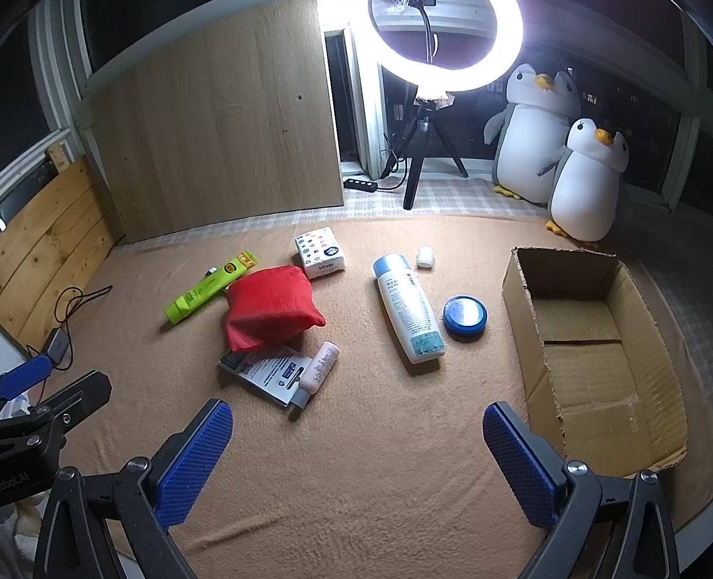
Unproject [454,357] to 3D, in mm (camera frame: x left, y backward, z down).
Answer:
(-102, -293, 69)

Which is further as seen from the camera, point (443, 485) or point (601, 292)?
point (601, 292)

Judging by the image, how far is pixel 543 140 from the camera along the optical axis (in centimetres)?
39.6

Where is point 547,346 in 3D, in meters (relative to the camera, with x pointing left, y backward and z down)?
(-0.213, -0.280, 0.059)

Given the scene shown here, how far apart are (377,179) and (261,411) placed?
1.635 feet

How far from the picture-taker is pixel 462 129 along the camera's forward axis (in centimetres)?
55.4

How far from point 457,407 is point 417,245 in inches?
9.62

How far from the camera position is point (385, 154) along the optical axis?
54.9cm

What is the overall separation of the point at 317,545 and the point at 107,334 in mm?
474

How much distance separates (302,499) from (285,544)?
46 millimetres

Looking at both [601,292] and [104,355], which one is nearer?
[601,292]

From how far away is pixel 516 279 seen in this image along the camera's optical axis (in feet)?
0.944

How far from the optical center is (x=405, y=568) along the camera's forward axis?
0.511ft

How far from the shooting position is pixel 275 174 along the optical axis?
503 mm

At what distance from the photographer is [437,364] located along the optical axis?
29.0 cm

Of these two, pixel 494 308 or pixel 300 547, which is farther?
pixel 494 308

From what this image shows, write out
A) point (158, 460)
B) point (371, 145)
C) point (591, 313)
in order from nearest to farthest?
point (158, 460), point (591, 313), point (371, 145)

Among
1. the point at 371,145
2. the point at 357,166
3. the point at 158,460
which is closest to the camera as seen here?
the point at 158,460

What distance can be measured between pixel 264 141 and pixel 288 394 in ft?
1.395

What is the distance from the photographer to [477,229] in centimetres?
44.0

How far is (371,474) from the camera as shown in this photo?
0.220 m

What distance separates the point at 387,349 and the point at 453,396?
0.086 meters

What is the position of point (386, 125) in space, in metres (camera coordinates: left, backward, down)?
(-0.060, -0.530, -0.329)
